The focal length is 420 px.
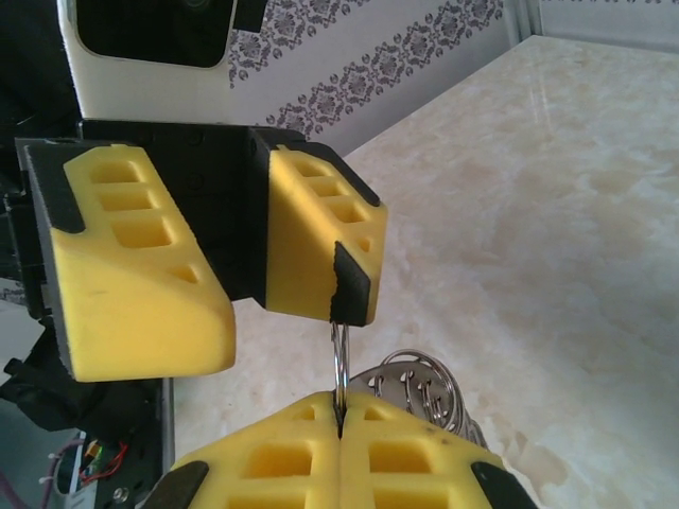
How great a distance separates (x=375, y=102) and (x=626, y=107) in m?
0.37

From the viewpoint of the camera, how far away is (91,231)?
0.08 meters

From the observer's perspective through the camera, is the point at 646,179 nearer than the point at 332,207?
No

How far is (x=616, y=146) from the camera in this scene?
42.6cm

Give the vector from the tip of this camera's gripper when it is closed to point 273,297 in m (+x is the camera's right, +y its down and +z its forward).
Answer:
(-0.024, -0.022, 0.053)

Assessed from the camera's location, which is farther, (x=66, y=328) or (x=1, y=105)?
(x=1, y=105)

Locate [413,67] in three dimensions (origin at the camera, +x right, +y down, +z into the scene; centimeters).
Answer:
(12.3, -32.0, 69.3)

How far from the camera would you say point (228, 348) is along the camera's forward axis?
80mm

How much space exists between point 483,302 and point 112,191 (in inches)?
13.21

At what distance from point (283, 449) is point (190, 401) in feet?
1.40

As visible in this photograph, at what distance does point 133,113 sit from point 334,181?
0.07 metres

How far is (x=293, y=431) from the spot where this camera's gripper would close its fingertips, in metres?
0.02

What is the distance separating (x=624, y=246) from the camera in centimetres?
34.7

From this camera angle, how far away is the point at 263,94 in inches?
25.05

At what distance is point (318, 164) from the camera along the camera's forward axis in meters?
0.14

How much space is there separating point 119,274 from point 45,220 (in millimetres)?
21

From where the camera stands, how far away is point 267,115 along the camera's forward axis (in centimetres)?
65.4

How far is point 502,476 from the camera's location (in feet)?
0.20

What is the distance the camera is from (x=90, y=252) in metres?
0.08

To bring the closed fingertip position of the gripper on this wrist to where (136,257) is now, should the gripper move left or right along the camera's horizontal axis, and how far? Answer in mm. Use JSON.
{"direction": "left", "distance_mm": 39}

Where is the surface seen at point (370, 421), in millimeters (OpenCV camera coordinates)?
(6, 30, 77)

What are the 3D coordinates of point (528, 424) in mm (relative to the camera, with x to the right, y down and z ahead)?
(131, 115, 287)

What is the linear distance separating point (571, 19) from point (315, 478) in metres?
0.78

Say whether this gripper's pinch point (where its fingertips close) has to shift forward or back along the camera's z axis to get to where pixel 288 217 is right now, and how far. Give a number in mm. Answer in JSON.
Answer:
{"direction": "forward", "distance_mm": 35}

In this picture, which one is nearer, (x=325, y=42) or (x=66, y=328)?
(x=66, y=328)

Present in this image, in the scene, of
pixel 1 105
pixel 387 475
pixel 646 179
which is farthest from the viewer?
pixel 646 179

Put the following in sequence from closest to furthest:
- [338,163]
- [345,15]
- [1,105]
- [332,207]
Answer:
1. [332,207]
2. [338,163]
3. [1,105]
4. [345,15]
